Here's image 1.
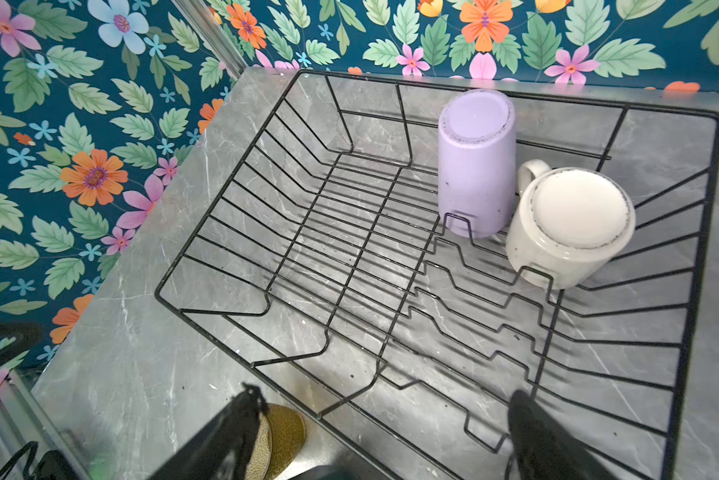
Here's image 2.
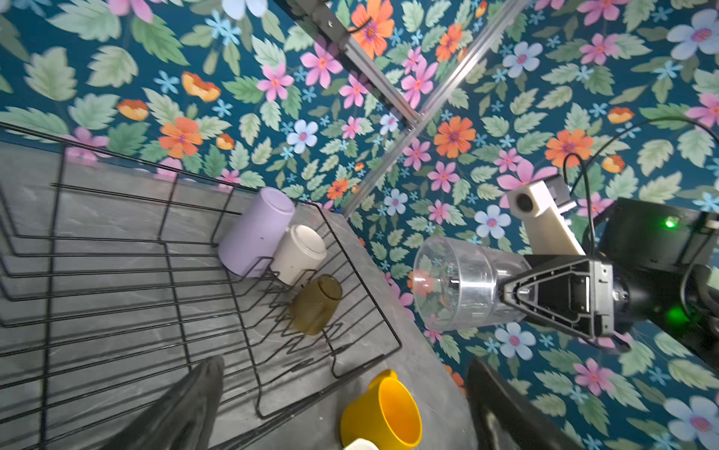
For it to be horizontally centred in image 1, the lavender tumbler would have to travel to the left.
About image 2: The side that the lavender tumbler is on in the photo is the left.
